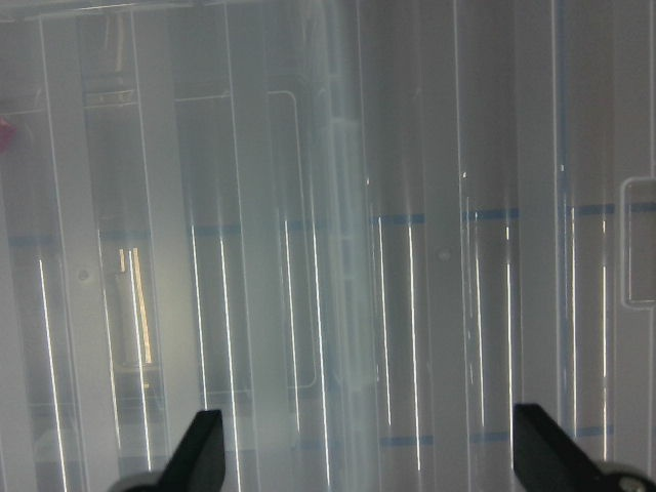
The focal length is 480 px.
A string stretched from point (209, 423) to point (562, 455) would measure 9.2 centimetres.
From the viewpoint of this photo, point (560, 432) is 12.6 centimetres away.
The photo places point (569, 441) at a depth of 12.1 centimetres.
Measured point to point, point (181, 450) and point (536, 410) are 9.9 centimetres apart.
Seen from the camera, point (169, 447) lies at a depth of 29.7 centimetres.
